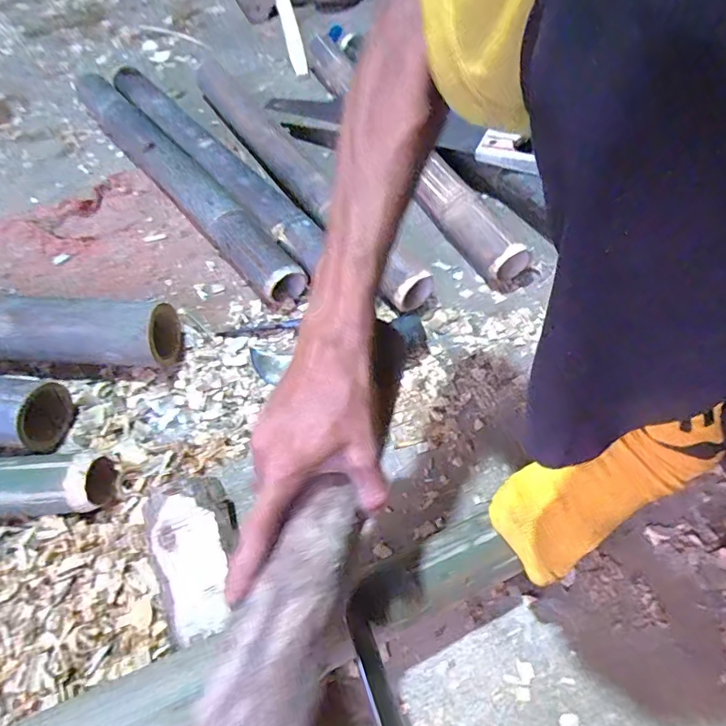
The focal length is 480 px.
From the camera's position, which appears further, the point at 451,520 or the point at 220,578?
the point at 451,520

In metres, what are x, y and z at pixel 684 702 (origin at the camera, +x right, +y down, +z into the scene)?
(0.265, 0.280, 0.397)

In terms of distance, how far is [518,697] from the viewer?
1.326ft

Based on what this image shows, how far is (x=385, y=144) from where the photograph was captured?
0.285 metres

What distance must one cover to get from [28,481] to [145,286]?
29.4 centimetres

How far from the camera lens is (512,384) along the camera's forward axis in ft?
1.825

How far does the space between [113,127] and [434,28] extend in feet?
2.564

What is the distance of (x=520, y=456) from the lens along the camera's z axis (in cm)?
51.2

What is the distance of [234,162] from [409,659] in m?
0.654

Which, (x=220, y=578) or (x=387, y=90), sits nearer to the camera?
(x=387, y=90)

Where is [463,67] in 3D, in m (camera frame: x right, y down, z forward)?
(0.052, -0.154, 0.252)

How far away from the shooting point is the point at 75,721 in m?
0.315

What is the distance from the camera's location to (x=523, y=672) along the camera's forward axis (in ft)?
1.355

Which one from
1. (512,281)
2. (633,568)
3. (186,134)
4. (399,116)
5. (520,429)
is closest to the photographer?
(399,116)

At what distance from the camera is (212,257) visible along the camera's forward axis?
0.665m

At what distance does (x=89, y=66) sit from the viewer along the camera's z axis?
98.4 cm

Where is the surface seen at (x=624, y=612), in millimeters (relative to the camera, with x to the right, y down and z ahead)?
(235, 225, 434)

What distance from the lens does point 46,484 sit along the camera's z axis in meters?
0.440

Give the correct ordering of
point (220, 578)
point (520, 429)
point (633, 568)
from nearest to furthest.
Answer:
point (220, 578), point (633, 568), point (520, 429)

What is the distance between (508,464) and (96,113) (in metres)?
0.900

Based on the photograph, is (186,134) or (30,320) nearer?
(30,320)

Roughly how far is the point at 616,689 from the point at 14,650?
50.5cm

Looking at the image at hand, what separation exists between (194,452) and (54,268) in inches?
14.52
